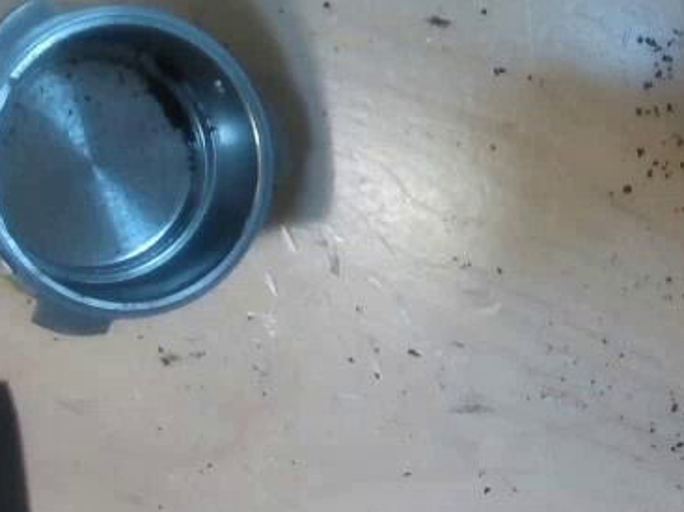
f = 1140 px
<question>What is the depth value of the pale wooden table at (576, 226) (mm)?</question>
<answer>About 236 mm.</answer>
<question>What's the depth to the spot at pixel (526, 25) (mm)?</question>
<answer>About 229 mm.</answer>
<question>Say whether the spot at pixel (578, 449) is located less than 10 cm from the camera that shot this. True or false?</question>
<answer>False.</answer>
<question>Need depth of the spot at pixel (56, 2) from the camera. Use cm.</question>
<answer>About 26.5 cm.</answer>
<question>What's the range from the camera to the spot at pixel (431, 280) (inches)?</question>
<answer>About 9.8 in.</answer>
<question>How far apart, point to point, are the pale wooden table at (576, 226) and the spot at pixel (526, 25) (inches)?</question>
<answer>About 1.7 in.</answer>
